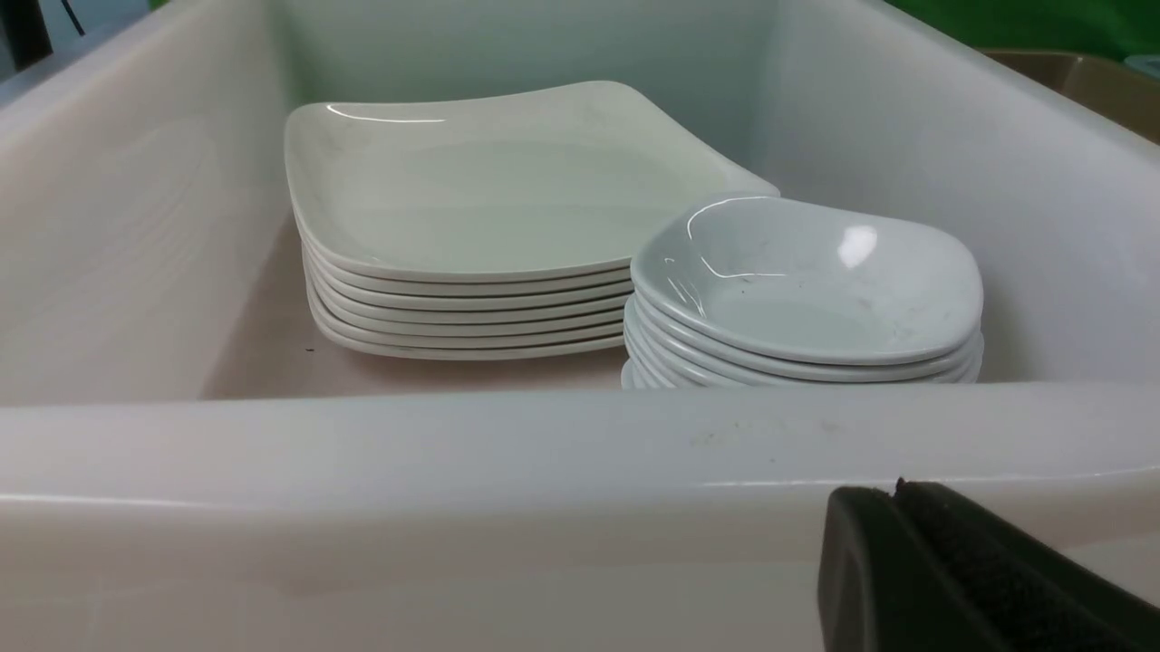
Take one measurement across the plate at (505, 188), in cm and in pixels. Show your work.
Actual size ≈ 23.5 cm
Edge pixels: (293, 202), (740, 166)
Size in the image = √((740 - 293)² + (202 - 166)²) = 448 px
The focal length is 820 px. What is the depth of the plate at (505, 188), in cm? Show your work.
Distance from the camera = focal length · actual size / size in the image = 820 · 23.5 / 448 = 43.0 cm
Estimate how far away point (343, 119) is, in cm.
49.5
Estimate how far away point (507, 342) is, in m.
0.368
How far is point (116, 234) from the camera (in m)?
0.321
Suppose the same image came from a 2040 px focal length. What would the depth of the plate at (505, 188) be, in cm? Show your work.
Distance from the camera = focal length · actual size / size in the image = 2040 · 23.5 / 448 = 107.0 cm
